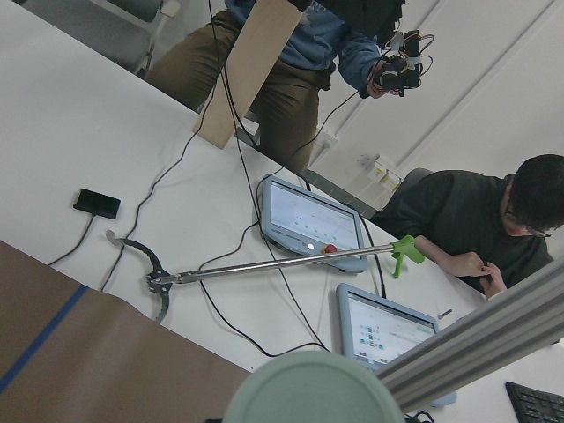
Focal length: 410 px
<question>How far does the surface at [347, 127] lie from the point of view of this shot? Roughly is fine.</question>
<answer>About 2442 millimetres.</answer>
<question>Is the distance from the camera to the surface at [485, 226] greater than the distance to the surface at [97, 92]? (Y/N)</question>
<answer>Y.</answer>
<question>How far off is the surface at [36, 218] from whoever took this picture? Roughly is fine.</question>
<answer>About 678 millimetres.</answer>
<question>Camera distance of the surface at [314, 203]? Roughly is fine.</question>
<answer>About 1082 millimetres.</answer>
<question>Can you measure the surface at [290, 321] to the surface at [97, 92]? Roughly is fine.</question>
<answer>About 697 millimetres.</answer>
<question>From the camera, how far is the surface at [290, 321]? Roughly is fine.</question>
<answer>About 819 millimetres.</answer>
<question>What's the depth to the surface at [18, 95]? Roughly is fine.</question>
<answer>About 837 millimetres.</answer>
